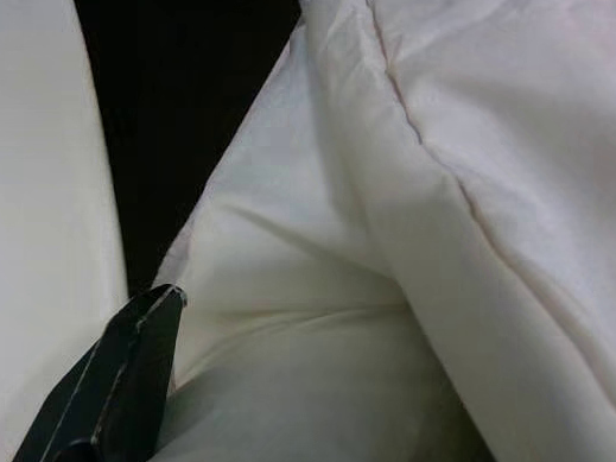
Q1. Compute the depth of point 156,415 in camera coordinates.
A1. Around 0.090 meters.

Q2. Say the depth of point 280,255.
A2. Maybe 0.130 meters.

Q3. Compared with point 278,283, is point 88,459 closer to the camera? Reply YES or NO.
A3. YES

Q4. What's the length of the vector from point 88,459 to point 280,255?
A4. Roughly 0.071 meters in a straight line.

Q5. Depth of point 359,440 from the viewer?
A5. The camera is 0.083 meters from point 359,440.

Q6. How long would a straight line from point 278,283 to point 335,410 be?
A6. 0.047 meters or so.

